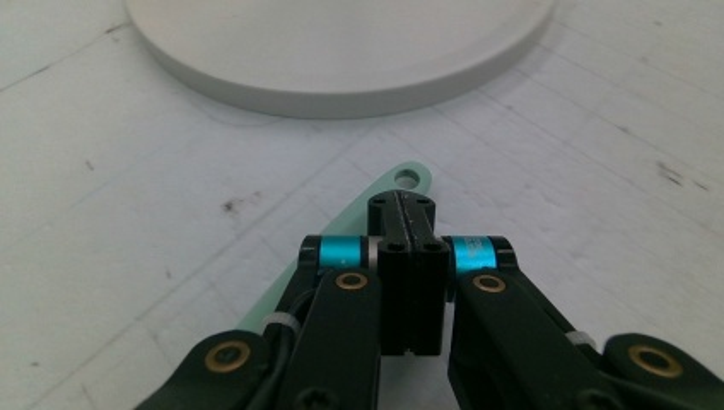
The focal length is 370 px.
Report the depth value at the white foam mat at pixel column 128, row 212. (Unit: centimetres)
about 12.1 centimetres

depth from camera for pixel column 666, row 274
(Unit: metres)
about 0.106 metres

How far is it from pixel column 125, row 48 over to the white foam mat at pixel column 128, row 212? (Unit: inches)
about 3.5 inches

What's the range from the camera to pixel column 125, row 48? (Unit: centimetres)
about 16.3 centimetres

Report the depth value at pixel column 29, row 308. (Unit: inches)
about 4.2 inches

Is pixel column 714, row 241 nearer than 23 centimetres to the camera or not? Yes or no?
yes

